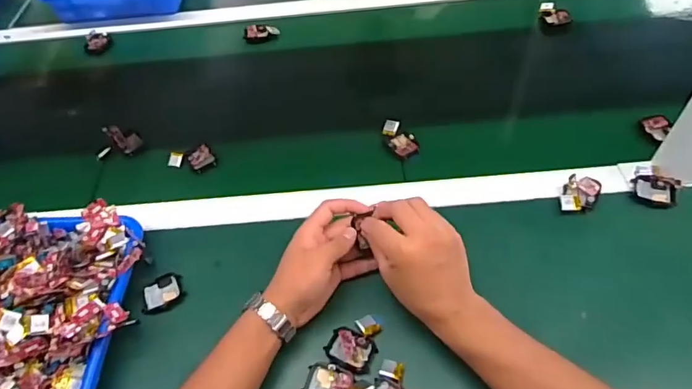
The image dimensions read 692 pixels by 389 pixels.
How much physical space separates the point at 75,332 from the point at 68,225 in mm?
149

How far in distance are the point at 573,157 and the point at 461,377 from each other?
86.1 cm

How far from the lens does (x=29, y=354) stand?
0.456m

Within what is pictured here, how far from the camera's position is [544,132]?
1.179m

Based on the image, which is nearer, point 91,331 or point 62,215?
point 91,331

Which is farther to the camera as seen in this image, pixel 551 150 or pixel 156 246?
pixel 551 150

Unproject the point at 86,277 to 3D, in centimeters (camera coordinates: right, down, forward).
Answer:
(-27.2, 8.7, 50.4)

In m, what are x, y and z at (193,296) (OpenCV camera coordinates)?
(-0.171, 0.115, 0.540)

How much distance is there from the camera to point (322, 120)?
94.3cm

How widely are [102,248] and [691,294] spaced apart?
62.9 cm

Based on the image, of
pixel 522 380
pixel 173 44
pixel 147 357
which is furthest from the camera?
pixel 173 44

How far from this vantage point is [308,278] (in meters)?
0.454

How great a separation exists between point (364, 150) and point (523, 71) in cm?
69.3

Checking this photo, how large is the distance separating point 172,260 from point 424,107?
0.959m

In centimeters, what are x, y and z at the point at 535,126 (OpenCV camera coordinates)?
(47.0, -17.0, 118.6)

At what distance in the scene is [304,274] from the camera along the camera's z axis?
0.453 meters

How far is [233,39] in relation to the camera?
0.800 meters

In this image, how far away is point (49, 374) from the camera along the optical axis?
18.15 inches

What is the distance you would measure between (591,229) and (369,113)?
0.910 m

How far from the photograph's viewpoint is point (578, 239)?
54.0 centimetres

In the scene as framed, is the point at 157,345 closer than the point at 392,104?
Yes

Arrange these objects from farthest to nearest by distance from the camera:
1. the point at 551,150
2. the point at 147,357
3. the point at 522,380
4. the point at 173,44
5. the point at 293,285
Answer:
the point at 551,150
the point at 173,44
the point at 147,357
the point at 293,285
the point at 522,380

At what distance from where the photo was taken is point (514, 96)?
119.9cm
